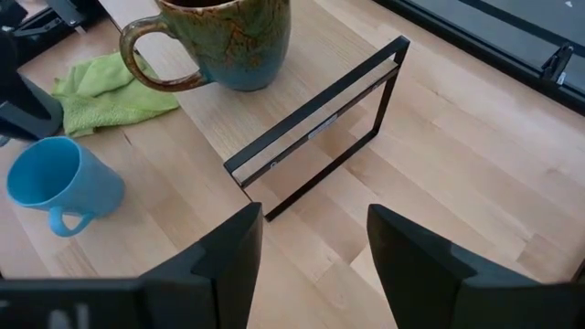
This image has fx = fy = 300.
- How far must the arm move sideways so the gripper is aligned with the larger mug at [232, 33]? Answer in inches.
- 2 inches left
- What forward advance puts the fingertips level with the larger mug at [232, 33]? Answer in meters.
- 0.13 meters
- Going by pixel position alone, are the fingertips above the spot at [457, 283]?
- yes
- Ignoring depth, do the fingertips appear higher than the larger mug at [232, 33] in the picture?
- no
